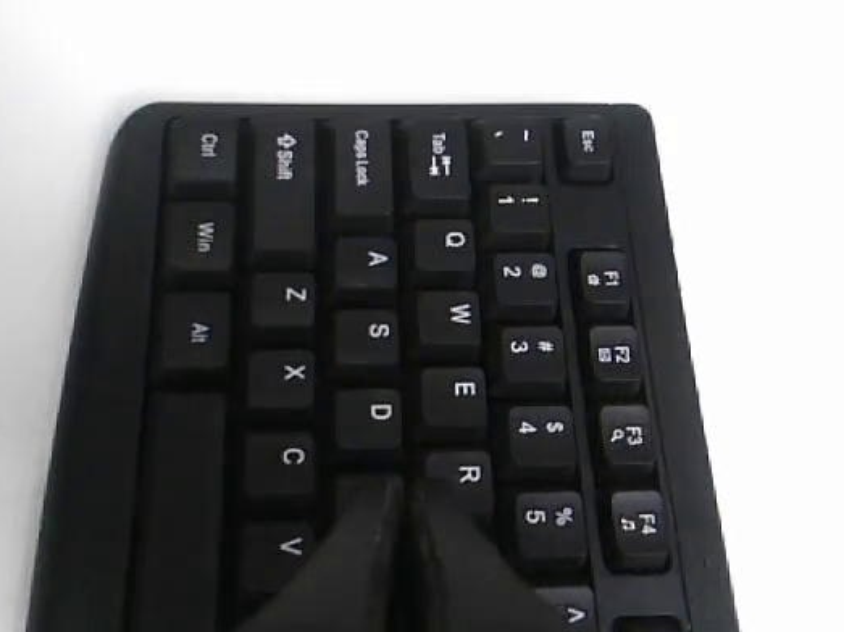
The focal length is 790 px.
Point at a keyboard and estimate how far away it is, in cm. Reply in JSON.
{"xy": [334, 297], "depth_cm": 18.5}
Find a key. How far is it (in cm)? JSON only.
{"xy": [284, 141], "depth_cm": 19.7}
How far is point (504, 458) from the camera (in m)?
0.17
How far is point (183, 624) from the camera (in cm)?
15.8
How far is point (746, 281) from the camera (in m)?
0.22
